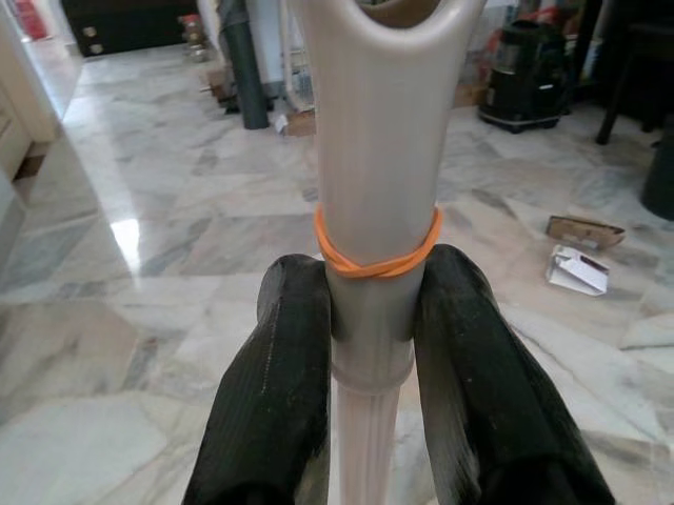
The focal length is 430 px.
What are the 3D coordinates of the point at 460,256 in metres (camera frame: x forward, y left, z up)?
(0.097, -0.027, -0.001)

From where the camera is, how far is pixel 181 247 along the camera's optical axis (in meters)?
1.344

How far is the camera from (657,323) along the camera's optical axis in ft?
3.398

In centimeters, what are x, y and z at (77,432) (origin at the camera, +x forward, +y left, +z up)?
(87.0, 53.5, -36.9)

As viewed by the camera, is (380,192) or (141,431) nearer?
(380,192)

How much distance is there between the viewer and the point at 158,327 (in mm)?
1086

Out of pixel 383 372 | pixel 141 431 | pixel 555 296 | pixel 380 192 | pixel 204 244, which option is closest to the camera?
pixel 380 192

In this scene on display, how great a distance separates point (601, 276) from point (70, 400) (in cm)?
130.9

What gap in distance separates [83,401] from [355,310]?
105.6cm

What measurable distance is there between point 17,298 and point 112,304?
288 millimetres

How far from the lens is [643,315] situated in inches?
41.65

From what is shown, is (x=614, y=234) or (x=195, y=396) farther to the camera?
(x=614, y=234)

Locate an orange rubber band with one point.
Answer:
(377,269)

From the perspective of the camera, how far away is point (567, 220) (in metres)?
1.264

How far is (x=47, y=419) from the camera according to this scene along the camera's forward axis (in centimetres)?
89.7

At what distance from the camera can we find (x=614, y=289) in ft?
3.706

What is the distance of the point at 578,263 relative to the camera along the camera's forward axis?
113.8 centimetres
